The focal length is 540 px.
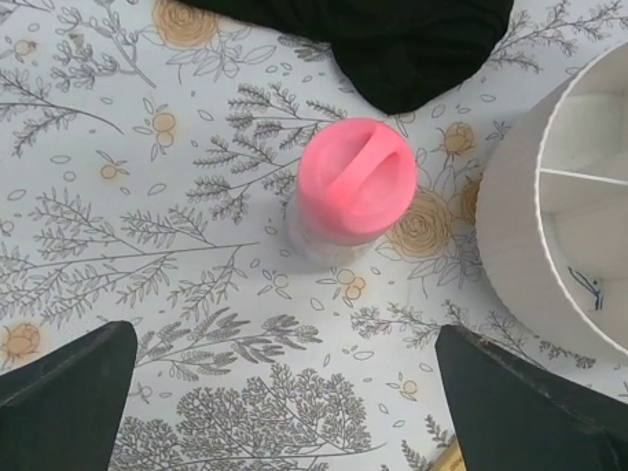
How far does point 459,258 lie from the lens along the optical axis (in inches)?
12.30

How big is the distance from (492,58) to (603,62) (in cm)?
8.9

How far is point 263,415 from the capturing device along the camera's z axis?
29.4cm

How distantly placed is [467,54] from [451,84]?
0.018 m

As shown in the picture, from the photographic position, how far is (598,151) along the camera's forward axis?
1.007 feet

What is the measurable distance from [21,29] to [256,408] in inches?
10.15

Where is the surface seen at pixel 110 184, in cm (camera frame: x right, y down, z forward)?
(-11.6, -2.9, 30.4)

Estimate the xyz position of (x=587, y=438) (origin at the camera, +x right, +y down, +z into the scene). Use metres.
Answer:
(0.039, 0.029, 0.077)

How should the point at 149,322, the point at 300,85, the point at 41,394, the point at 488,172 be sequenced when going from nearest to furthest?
the point at 41,394 → the point at 488,172 → the point at 149,322 → the point at 300,85

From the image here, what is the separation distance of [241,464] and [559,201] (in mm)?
214

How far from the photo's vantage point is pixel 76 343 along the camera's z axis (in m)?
0.122

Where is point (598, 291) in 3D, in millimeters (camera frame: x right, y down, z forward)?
(153, 31, 294)

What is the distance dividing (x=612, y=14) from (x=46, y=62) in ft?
1.104

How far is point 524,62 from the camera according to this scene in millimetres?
330

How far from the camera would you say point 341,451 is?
295 mm

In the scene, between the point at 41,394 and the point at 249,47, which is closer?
the point at 41,394

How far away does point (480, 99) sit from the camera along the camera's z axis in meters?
0.325

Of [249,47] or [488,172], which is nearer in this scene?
[488,172]

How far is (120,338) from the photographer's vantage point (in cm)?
13.6

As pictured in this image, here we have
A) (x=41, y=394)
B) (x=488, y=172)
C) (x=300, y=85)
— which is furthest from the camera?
(x=300, y=85)

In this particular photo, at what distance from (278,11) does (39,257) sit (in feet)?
0.634

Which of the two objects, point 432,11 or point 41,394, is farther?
point 432,11

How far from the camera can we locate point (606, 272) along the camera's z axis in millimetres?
272
